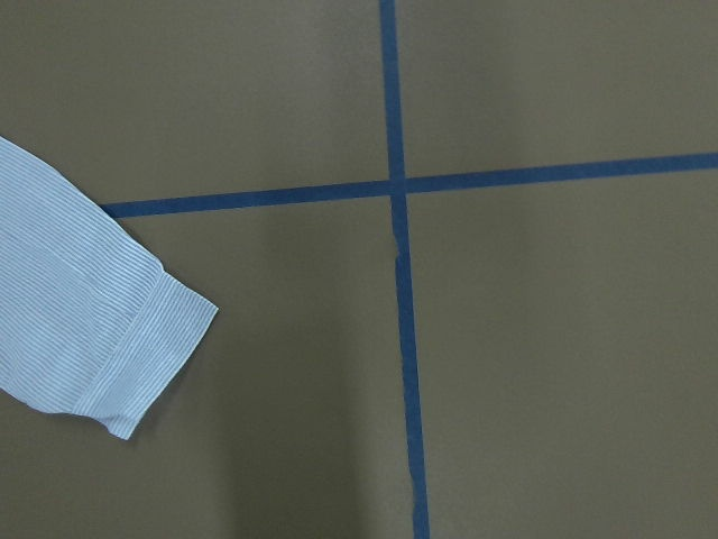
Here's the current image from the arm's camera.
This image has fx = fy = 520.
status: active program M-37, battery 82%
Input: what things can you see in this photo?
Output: a pale ribbed piece of fabric that looks like a sleeve end, and crossing blue lines on a brownish surface.
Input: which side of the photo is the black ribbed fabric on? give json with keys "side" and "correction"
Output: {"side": "left", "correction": "the ribbed fabric is pale, not black"}
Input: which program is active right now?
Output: program M-37
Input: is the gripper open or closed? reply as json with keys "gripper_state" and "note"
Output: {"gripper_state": null, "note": "no gripper fingers or jaws are visible in the photo"}
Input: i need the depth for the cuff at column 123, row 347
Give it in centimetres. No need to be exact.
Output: 34
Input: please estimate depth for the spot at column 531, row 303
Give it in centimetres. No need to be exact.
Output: 32
